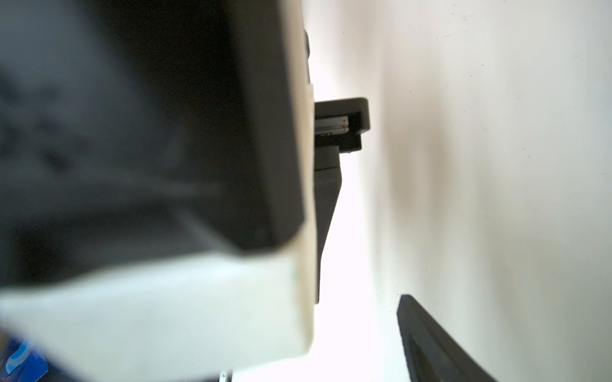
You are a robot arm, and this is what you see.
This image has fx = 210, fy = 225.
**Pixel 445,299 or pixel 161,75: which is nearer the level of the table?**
Pixel 445,299.

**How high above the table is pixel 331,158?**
17.1 centimetres.

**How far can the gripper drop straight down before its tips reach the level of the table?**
16.6 centimetres.

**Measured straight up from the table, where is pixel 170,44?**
24.9 centimetres.

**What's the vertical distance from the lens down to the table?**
26.7 centimetres.

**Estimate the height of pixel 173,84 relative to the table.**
24.6 centimetres.

